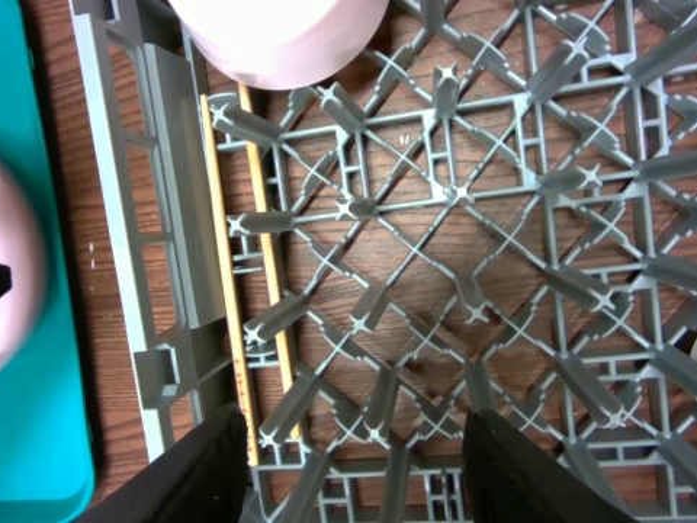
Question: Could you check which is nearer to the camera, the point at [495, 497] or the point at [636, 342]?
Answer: The point at [495, 497] is in front.

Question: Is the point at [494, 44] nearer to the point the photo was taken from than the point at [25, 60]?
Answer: yes

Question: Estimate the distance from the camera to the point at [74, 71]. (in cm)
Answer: Roughly 33.0 cm from the viewpoint.

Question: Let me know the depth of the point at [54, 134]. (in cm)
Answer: That's 33.8 cm.

